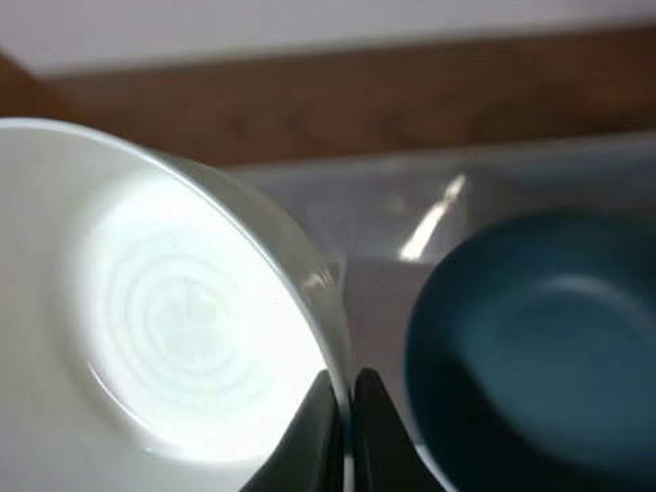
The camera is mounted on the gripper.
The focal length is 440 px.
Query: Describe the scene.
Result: A dark two-fingered gripper is at the rim of a round, open container on the left. Another round container sits on the right, in or over what looks like a clear plastic tray. A brown wood-like surface and a pale area are blurred in the background.
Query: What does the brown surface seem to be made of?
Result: It seems to be made of wood.
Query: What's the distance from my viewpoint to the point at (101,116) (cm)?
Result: The point at (101,116) appears at a camera distance of 64.5 centimeters.
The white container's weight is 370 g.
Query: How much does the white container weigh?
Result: The white container weighs 370 g.
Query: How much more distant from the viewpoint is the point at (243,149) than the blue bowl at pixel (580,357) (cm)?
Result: Seen from the camera, the point at (243,149) lies further off than the blue bowl at pixel (580,357) by about 23.8 centimeters.
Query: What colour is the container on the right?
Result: Dark teal blue
